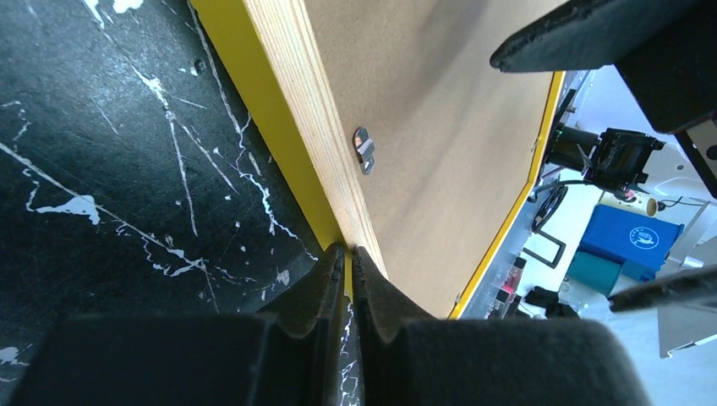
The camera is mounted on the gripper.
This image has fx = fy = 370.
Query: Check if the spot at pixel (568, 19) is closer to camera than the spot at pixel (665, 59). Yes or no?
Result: yes
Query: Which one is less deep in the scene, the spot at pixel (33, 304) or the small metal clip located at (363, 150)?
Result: the spot at pixel (33, 304)
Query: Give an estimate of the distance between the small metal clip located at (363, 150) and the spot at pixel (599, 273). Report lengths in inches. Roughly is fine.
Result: 115 inches
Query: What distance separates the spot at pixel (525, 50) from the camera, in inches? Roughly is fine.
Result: 5 inches
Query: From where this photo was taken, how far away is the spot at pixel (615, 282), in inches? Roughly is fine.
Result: 97 inches
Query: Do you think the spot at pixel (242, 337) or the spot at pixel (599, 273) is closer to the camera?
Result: the spot at pixel (242, 337)
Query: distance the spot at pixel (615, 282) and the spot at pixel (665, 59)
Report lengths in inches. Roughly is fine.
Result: 115 inches
